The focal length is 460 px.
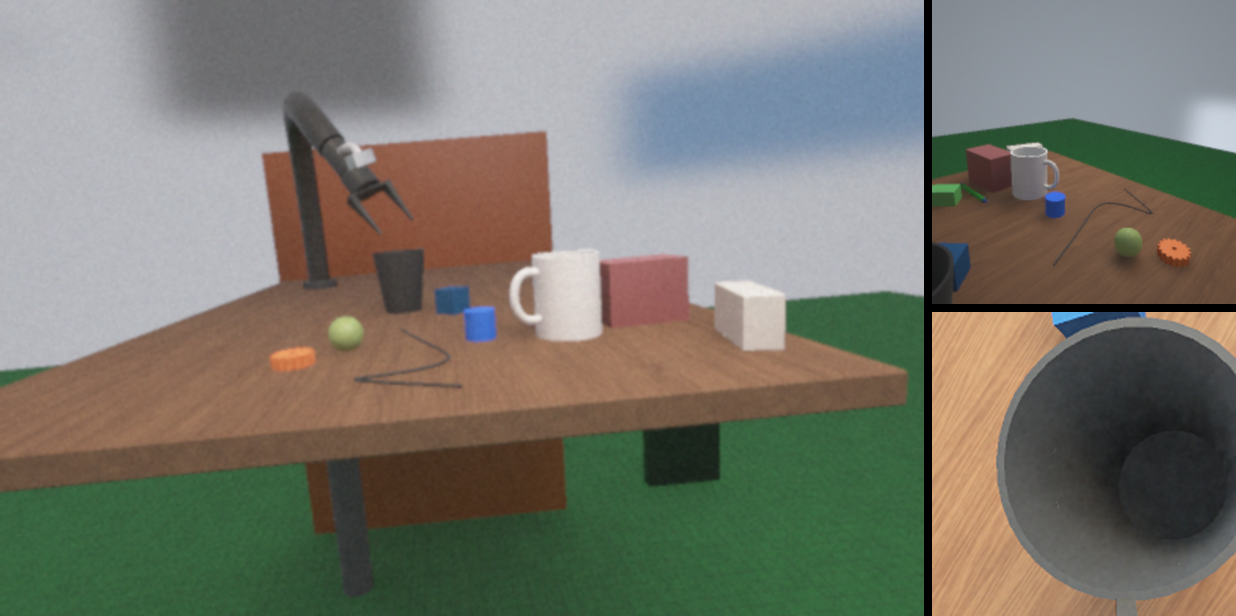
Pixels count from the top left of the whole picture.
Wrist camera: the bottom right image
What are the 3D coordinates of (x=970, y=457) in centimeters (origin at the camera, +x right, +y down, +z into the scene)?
(-6.9, -0.4, 29.1)

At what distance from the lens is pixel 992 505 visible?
0.924 feet

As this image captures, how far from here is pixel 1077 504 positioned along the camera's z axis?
20.4 centimetres

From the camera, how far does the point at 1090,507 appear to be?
21.5 cm

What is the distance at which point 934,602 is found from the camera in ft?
0.940

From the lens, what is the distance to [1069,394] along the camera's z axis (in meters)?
0.182

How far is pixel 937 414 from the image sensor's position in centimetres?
30.3

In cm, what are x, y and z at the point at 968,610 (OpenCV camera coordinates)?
(-6.9, 8.9, 27.8)

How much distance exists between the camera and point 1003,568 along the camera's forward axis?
27.4 cm

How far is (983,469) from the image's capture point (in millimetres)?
287
